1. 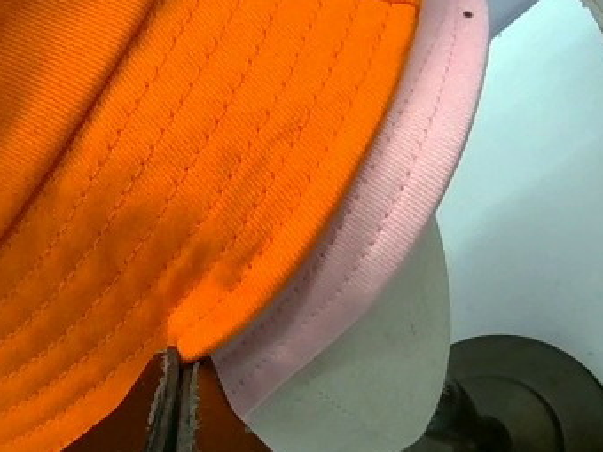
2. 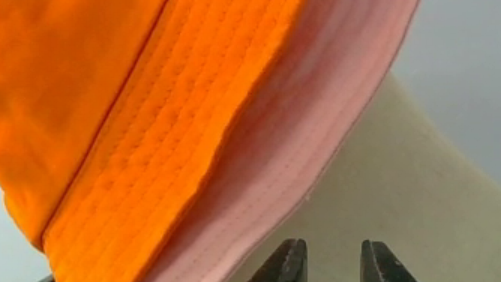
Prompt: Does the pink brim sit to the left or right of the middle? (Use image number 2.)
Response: right

